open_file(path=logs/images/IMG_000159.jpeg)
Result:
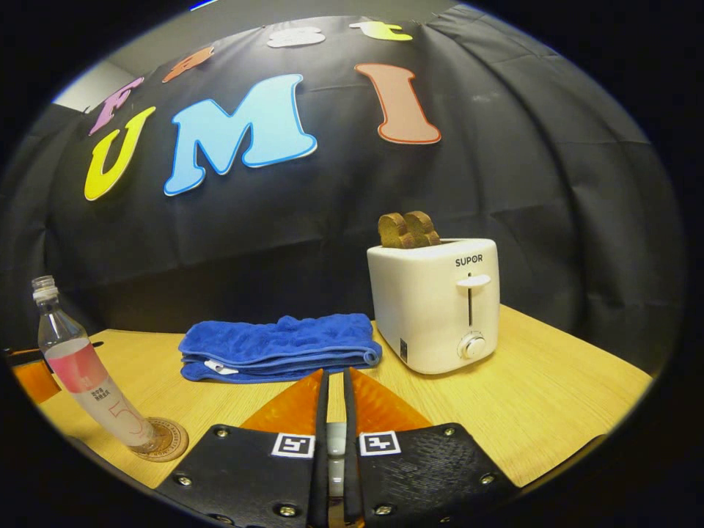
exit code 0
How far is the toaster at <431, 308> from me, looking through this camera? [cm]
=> 22.3
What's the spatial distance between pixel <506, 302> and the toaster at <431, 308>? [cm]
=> 37.9
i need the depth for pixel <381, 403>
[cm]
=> 9.4
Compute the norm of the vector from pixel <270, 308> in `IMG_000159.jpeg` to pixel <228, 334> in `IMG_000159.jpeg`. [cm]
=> 11.0
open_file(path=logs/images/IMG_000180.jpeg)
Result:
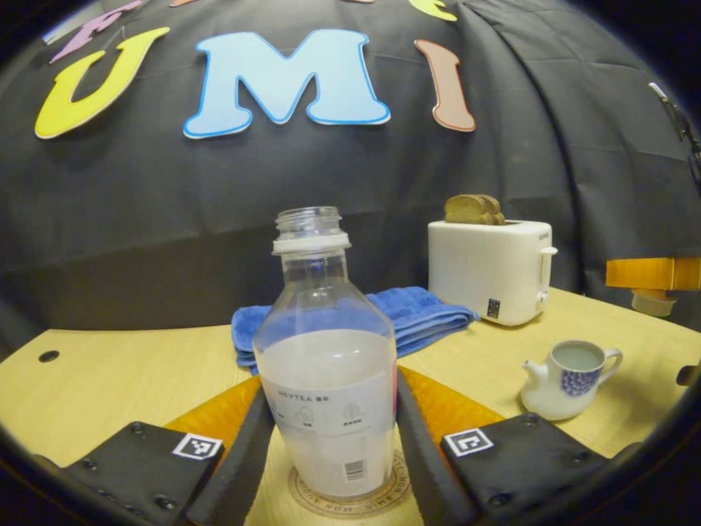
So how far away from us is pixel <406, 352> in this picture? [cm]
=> 30.7
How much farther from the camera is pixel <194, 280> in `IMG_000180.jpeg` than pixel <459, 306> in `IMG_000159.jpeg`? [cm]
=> 16.1
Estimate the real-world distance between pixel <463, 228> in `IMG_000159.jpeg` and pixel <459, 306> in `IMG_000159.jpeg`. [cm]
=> 32.2
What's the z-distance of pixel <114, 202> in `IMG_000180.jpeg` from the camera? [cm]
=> 31.6
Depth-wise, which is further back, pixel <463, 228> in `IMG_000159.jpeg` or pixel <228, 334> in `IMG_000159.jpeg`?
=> pixel <463, 228> in `IMG_000159.jpeg`
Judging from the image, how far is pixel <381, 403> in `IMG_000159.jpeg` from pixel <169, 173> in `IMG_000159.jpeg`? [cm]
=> 59.9
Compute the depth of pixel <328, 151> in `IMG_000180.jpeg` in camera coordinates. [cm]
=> 40.1
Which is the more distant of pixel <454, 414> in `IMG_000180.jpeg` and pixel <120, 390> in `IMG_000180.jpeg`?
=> pixel <120, 390> in `IMG_000180.jpeg`
